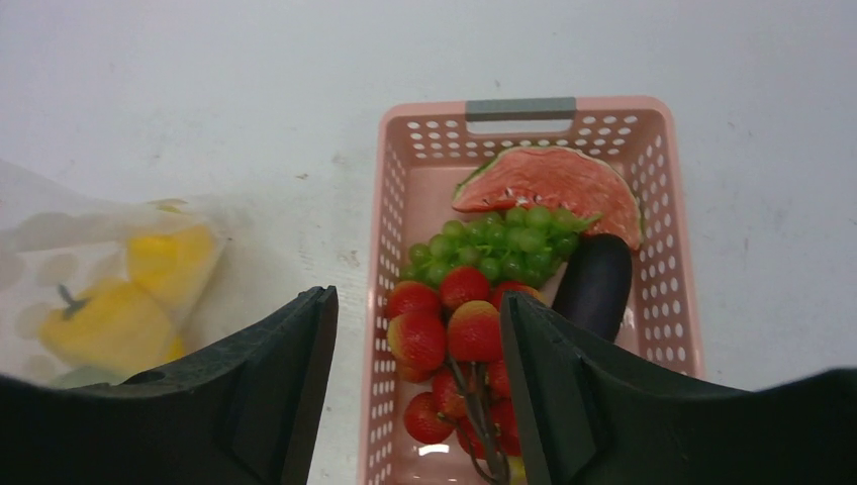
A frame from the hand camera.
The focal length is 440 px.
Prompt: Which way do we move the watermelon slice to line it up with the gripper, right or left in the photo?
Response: Left

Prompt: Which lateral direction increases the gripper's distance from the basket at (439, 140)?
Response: Left

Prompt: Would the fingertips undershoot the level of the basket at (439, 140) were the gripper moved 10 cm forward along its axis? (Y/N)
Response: Y

